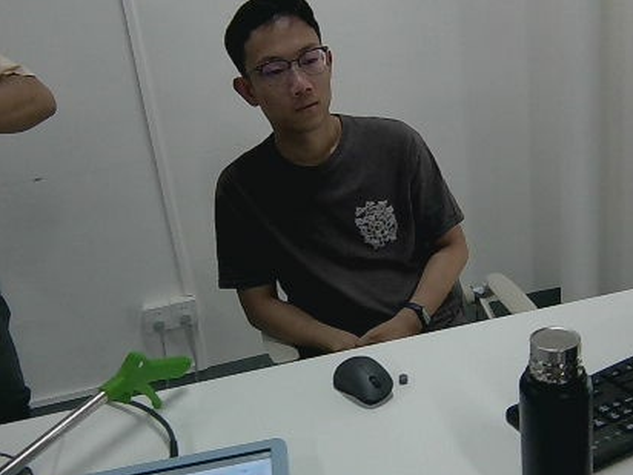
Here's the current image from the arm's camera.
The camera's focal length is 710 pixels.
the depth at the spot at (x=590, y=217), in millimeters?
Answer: 2170 mm
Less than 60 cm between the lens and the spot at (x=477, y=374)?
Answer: No
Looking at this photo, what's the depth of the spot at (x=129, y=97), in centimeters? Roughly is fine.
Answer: 216 cm
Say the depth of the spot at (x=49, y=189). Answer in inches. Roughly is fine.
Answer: 87 in
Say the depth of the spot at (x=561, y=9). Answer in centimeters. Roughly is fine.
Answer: 201 cm
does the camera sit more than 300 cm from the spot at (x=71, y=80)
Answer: No
